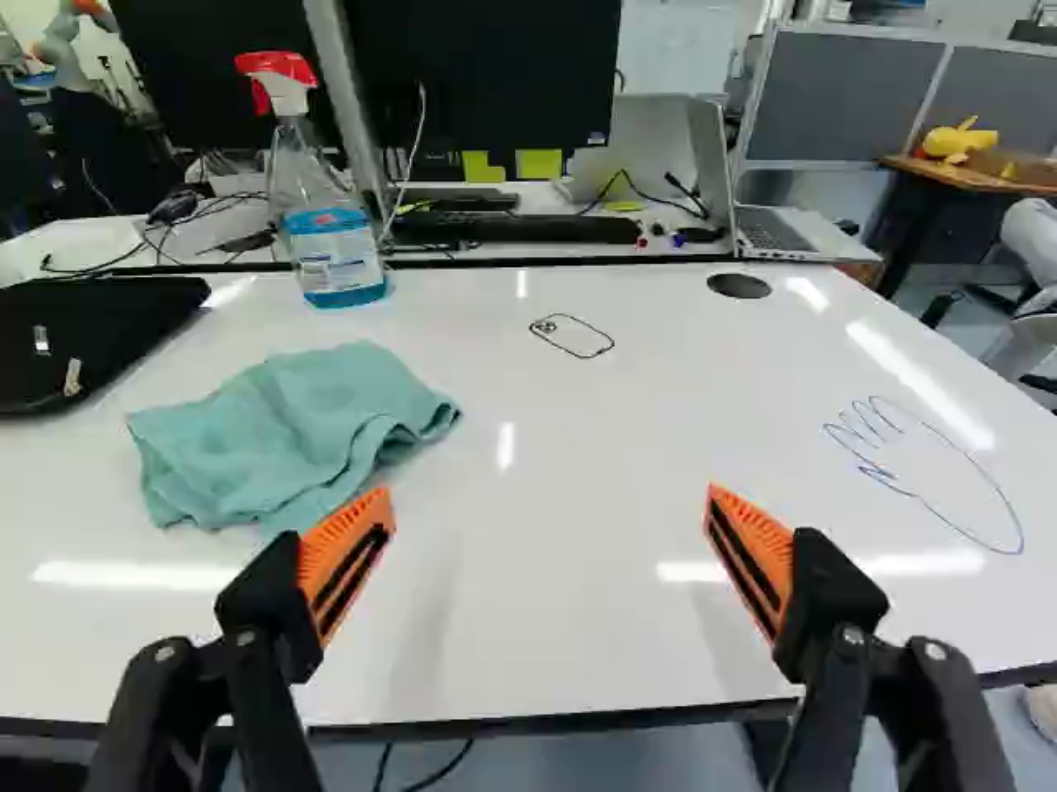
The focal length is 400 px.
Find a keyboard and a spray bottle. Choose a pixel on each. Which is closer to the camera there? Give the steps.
Keyboard: at (420, 226), depth: about 68.4 cm
Spray bottle: at (324, 226), depth: about 46.7 cm
Compare the depths: 46.7 < 68.4
Closer to the camera: spray bottle
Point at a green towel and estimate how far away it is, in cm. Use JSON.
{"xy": [291, 436], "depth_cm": 30.3}
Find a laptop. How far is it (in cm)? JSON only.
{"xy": [765, 231], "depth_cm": 71.3}
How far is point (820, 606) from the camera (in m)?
0.109
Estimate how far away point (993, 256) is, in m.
2.233
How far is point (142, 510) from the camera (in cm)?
26.3
